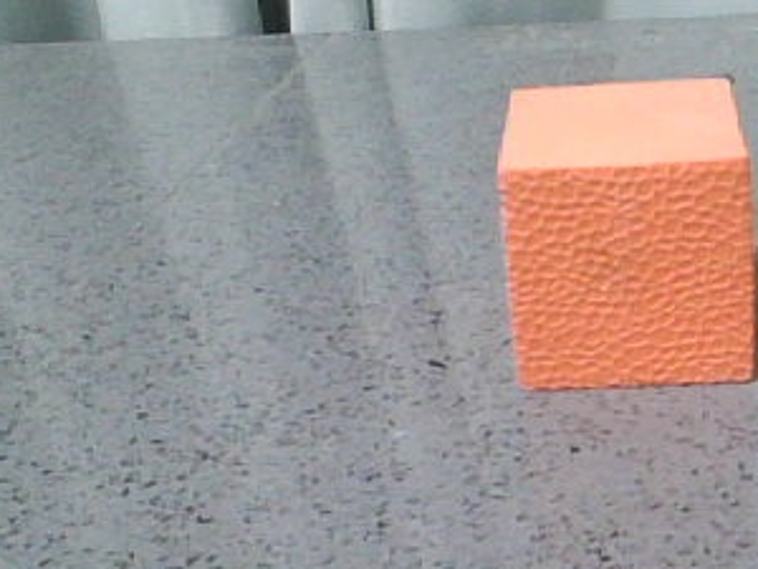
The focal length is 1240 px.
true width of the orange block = 6 centimeters
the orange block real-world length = 8 centimeters
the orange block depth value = 30 centimeters
